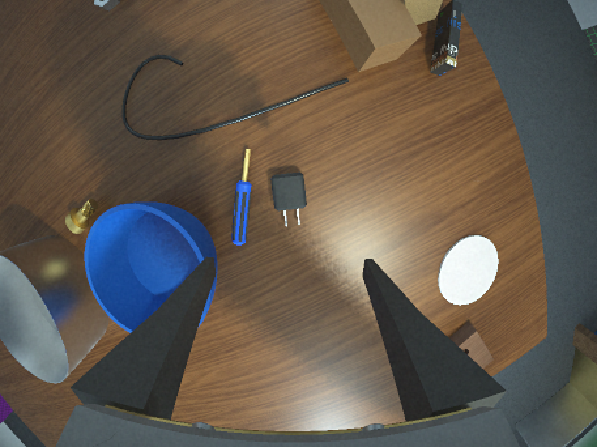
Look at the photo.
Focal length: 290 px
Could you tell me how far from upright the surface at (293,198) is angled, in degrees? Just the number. 90
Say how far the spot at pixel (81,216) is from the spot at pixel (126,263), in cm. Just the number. 8
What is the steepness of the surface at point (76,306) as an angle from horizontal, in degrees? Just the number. 88
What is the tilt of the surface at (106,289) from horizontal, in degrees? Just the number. 84
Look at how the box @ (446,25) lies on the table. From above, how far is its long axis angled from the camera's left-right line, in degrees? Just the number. 76
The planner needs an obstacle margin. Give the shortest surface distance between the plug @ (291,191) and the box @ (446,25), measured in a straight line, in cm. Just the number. 18
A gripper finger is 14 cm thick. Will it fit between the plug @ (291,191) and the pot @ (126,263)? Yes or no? no
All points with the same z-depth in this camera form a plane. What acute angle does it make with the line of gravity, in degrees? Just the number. 78
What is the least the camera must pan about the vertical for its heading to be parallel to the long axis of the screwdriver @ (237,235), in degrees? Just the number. 9
